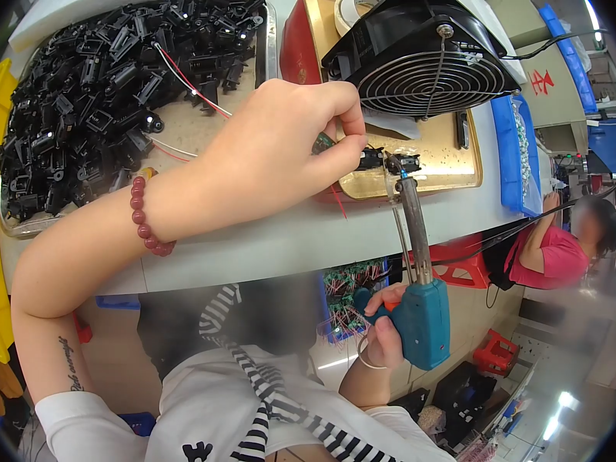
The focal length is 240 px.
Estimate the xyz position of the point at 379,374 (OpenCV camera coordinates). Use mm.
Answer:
(107, 212, 293)

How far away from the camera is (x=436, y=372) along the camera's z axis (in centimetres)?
169.2

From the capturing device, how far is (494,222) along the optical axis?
15.03 inches

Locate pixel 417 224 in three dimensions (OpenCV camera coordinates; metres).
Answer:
(0.078, -0.004, 0.156)

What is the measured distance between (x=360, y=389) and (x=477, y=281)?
103.4 centimetres

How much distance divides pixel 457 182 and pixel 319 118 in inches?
8.36

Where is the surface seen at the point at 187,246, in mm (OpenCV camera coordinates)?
(-109, 14, 196)

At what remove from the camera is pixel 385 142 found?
0.19 meters

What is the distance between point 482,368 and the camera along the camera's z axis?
6.277ft

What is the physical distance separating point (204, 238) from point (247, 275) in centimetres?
5.1

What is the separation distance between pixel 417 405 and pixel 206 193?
7.589 feet

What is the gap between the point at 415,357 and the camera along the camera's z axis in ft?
0.57

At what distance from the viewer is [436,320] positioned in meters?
0.15

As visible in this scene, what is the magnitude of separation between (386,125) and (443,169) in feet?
0.31

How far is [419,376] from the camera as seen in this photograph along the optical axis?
1.58 metres

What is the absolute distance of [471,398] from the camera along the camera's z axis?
167.3 centimetres

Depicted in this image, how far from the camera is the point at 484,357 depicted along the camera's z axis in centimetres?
190.6
